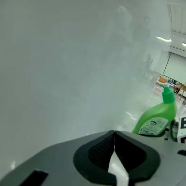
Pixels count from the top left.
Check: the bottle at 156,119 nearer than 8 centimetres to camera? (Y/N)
N.
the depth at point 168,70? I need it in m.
3.024 metres.
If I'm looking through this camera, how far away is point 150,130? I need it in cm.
15.0 centimetres.
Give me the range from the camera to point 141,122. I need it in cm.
16.8 centimetres.
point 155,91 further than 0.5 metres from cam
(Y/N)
Y.
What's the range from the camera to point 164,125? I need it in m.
0.124 metres.
